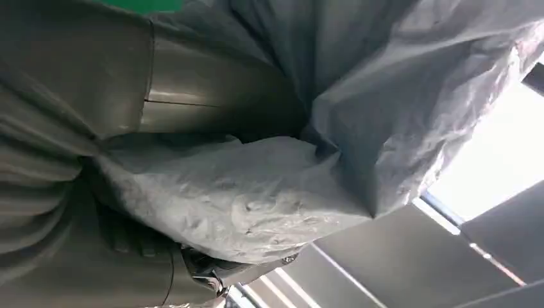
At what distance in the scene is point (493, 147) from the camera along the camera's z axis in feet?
6.331

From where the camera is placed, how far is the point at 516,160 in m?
1.883

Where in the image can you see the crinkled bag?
(256, 199)
